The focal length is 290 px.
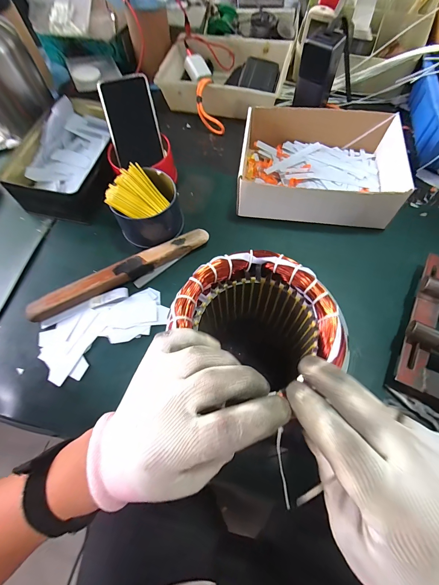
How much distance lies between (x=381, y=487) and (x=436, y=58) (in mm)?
681

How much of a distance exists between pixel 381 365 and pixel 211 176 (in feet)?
1.37

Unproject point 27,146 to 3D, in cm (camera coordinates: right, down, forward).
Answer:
(-33.3, -25.3, 49.9)

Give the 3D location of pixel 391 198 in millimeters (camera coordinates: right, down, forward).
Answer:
(238, -130, 398)

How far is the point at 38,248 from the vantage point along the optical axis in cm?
47.1

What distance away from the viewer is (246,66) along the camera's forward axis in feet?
1.92

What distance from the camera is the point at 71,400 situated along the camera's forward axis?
373mm

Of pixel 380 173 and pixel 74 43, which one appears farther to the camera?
pixel 74 43

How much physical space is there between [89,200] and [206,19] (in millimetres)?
568

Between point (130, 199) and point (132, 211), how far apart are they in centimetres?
2.1

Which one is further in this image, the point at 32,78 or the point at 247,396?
the point at 32,78

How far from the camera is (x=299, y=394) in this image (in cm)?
18.4

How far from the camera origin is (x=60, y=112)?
51.9 centimetres

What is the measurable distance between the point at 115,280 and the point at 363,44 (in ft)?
2.08

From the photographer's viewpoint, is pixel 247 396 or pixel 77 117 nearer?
pixel 247 396

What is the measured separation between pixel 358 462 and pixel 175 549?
0.46m

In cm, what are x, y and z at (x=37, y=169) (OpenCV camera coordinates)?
(-31.9, -21.5, 50.5)

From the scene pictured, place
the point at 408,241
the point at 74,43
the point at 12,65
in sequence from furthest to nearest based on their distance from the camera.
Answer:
the point at 74,43 > the point at 12,65 > the point at 408,241

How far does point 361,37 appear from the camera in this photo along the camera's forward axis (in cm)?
54.8

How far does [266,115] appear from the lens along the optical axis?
1.642ft

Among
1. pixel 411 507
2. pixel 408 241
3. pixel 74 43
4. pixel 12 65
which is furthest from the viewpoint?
pixel 74 43

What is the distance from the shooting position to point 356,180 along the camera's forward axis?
48.6 centimetres

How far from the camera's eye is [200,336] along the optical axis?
21.5 centimetres
